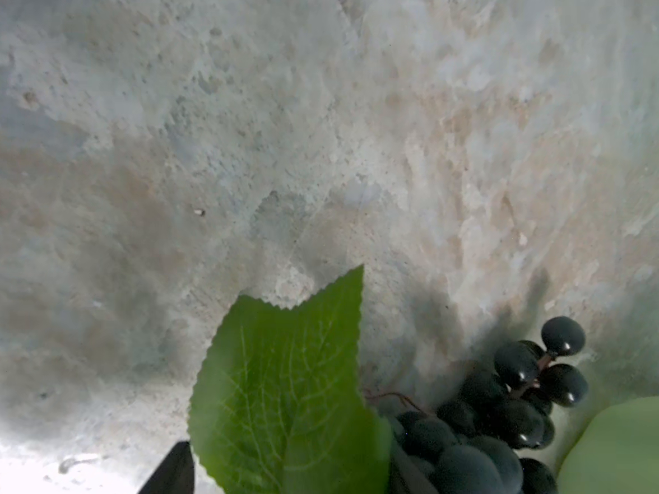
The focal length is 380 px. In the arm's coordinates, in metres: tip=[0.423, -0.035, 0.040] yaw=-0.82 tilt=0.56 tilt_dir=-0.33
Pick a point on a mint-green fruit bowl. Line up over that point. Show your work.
Mint-green fruit bowl: at (654, 474)
Going straight down, the gripper lands at: (282, 462)
Error right in the image ≈ 0.214 m
Error up in the image ≈ -0.083 m
Image right, in the arm's axes = (cos(yaw), sin(yaw)) = (cos(-0.82), sin(-0.82)) = (0.682, -0.731)
Image up, in the arm's axes = (-sin(yaw), cos(yaw)) = (0.731, 0.682)
Move = error right * image right + error up * image up = 0.214 * (0.682, -0.731) + (-0.083) * (0.731, 0.682) = (0.085, -0.213) m
Goal = tip + move = (0.423, -0.035) + (0.085, -0.213) = (0.508, -0.248) m
Length of the move = sqrt(0.085^2 + (-0.213)^2) = 0.229 m
Lined up already (within 0.02 m)? 0.229 >= 0.02, so no
